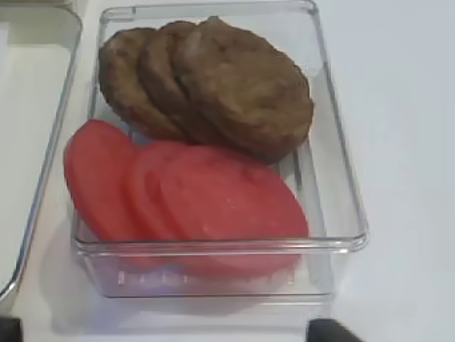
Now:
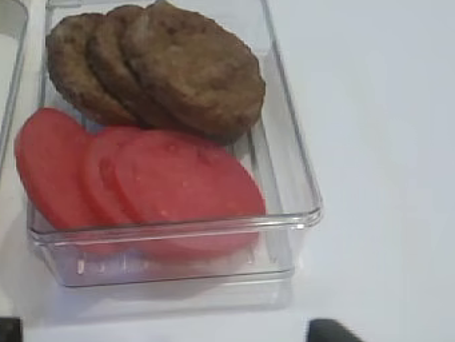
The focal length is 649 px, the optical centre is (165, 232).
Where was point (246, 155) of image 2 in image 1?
[291, 175]
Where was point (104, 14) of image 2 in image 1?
[157, 29]
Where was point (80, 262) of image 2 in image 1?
[121, 273]
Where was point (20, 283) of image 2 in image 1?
[60, 290]
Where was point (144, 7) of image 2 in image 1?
[197, 23]
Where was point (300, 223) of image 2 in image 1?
[344, 248]
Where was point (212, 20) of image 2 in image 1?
[264, 39]
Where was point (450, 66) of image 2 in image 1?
out of view
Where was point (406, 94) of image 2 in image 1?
out of view
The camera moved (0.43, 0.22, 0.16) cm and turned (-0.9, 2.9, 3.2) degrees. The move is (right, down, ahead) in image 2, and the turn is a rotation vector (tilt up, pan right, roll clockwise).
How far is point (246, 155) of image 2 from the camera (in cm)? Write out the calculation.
Same point in image 1: (291, 175)
Lens distortion: small
Corrected for the turn = (291, 175) rotated by (0.9, -2.9, -3.2) degrees = (254, 159)
Shift in x = 254 − 246 = 8 px, too small to triangulate
Depth by eye ≈ 37.6 cm
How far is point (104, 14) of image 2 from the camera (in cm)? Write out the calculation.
Same point in image 1: (157, 29)
Lens distortion: small
Corrected for the turn = (157, 29) rotated by (0.9, -2.9, -3.2) degrees = (112, 19)
Shift in x = 112 − 104 = 8 px, too small to triangulate
Depth by eye ≈ 39.0 cm
